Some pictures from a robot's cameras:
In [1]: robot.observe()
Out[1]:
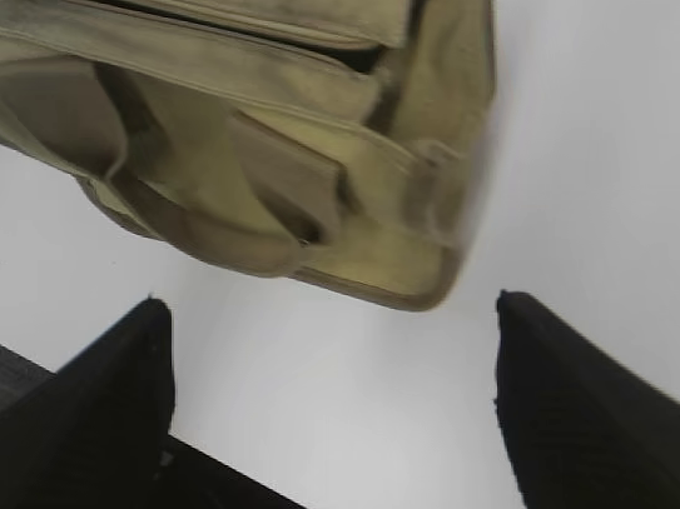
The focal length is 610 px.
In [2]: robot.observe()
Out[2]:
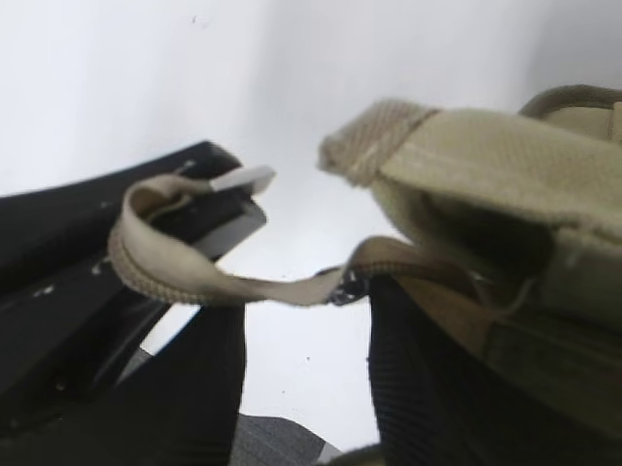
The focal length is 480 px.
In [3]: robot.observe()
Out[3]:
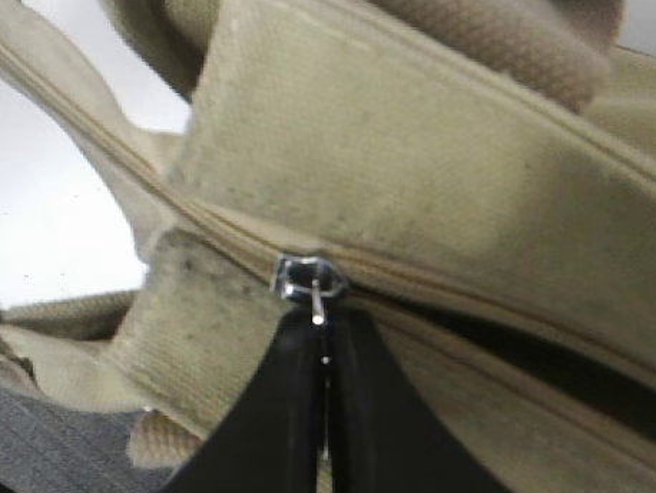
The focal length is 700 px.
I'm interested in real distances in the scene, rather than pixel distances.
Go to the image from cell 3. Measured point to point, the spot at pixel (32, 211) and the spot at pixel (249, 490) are 37.4 cm apart.
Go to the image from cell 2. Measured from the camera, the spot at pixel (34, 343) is 10.4 cm away.
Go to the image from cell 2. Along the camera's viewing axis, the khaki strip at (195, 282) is 10.0 cm out.
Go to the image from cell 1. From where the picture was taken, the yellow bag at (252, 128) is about 25.5 cm away.
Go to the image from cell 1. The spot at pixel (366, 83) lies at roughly 25.0 cm from the camera.
